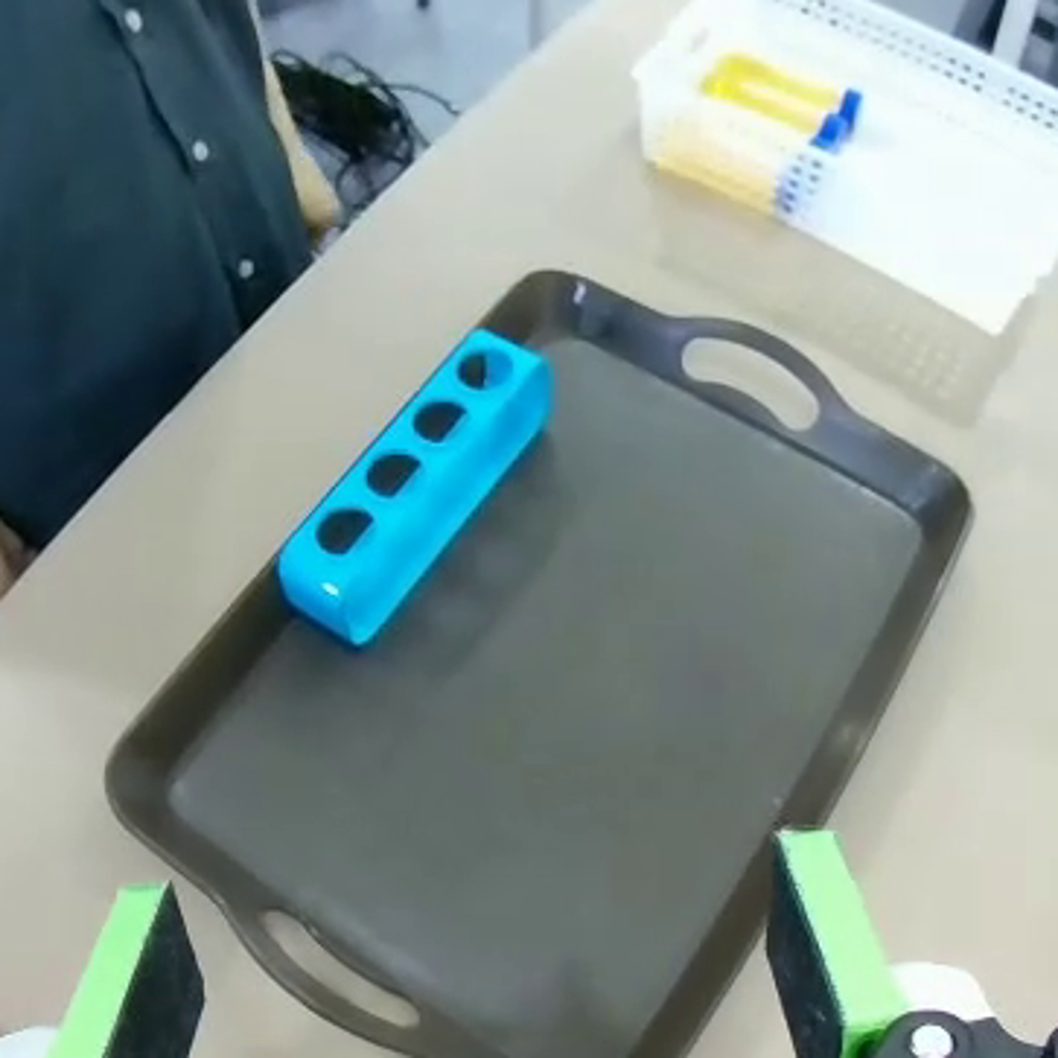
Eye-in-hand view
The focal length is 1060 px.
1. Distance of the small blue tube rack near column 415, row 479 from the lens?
49.6 cm
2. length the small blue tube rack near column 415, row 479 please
17.4 cm
